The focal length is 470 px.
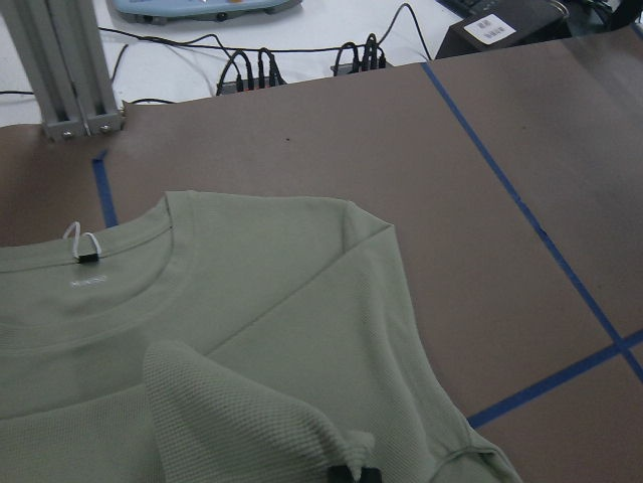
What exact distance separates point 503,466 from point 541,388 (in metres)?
0.080

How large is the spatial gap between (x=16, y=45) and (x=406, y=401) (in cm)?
40.2

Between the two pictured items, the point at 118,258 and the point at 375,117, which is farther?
the point at 375,117

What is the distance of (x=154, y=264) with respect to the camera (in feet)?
1.293

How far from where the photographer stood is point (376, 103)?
21.46 inches

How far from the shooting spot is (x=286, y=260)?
41.8cm

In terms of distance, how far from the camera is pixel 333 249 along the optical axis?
0.433 meters

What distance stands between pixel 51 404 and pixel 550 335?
16.16 inches

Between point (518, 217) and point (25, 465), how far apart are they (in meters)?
0.475

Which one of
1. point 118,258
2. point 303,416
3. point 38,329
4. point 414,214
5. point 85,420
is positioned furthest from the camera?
point 414,214

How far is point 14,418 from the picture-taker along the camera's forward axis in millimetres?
318

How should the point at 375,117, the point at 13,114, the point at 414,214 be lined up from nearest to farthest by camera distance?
the point at 414,214 < the point at 375,117 < the point at 13,114

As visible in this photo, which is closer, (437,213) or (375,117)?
(437,213)

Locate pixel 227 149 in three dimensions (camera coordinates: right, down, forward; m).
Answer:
(-0.095, -0.096, 0.472)

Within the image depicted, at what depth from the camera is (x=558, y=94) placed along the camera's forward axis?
0.615 meters

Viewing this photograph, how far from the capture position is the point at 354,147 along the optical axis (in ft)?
1.649

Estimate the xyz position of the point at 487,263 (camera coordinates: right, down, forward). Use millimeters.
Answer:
(161, 18, 455)

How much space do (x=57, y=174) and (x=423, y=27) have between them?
0.653 m

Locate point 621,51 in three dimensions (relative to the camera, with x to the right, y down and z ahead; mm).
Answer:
(449, -288, 696)

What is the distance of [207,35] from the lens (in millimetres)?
711

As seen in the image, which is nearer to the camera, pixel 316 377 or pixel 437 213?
pixel 316 377

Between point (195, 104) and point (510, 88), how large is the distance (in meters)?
0.397

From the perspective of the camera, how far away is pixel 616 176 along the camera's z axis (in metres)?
0.552
